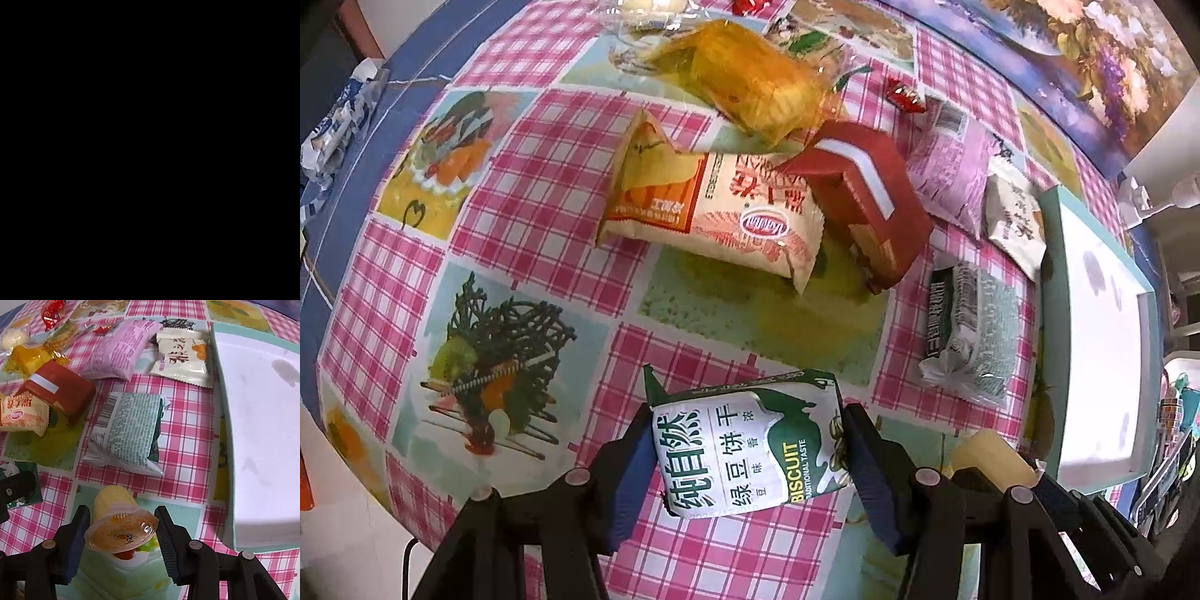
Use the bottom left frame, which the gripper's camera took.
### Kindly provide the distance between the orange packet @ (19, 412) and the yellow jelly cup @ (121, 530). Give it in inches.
Just about 6 inches.

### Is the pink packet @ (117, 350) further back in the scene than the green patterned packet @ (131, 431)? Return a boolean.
true

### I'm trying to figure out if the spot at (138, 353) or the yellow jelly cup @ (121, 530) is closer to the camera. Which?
Looks like the yellow jelly cup @ (121, 530).

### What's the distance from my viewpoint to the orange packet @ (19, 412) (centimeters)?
Depth: 15 centimeters.

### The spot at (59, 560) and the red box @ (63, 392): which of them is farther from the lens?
The red box @ (63, 392) sits farther back.

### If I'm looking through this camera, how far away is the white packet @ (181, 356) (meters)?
About 0.17 meters from the camera.

